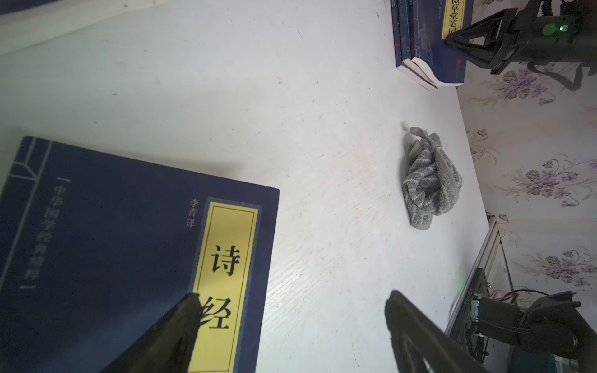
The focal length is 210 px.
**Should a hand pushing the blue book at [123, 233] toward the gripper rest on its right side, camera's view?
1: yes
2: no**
2

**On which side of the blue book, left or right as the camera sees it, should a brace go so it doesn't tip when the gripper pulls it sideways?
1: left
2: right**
2

